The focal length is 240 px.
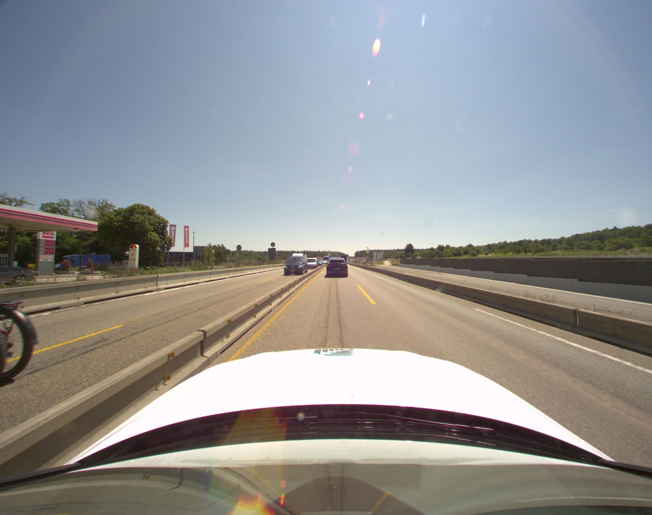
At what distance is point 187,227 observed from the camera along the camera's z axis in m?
46.4

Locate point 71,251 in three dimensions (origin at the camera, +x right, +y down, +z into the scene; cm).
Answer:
(-4666, -90, 4390)

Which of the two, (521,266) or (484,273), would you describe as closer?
(521,266)

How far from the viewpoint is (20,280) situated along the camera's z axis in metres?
2.60

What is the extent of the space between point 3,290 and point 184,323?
3.76m

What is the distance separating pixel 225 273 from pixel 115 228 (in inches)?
1198

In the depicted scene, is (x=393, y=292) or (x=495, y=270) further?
(x=495, y=270)

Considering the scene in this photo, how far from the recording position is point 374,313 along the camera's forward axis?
6.67 metres

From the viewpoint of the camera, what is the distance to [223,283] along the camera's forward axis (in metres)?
16.0

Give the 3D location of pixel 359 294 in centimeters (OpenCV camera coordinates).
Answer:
(122, 160, 1030)

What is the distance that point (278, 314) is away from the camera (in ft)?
22.3

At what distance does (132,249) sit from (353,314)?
39735 mm

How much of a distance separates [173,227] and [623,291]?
6826 centimetres

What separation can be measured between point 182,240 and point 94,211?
81.4 feet

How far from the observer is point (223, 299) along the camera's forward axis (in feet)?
31.7

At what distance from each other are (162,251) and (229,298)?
4010 cm

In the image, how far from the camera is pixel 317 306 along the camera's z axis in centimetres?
781

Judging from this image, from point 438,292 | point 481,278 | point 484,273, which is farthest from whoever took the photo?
point 484,273

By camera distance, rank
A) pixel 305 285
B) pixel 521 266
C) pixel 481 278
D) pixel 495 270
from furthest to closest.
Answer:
pixel 495 270, pixel 481 278, pixel 521 266, pixel 305 285

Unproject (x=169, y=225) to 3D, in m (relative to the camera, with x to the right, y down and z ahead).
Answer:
(-29.21, -5.52, 44.31)

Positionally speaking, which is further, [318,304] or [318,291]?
[318,291]

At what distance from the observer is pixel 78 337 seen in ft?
8.68

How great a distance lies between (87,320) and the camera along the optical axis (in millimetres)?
2713
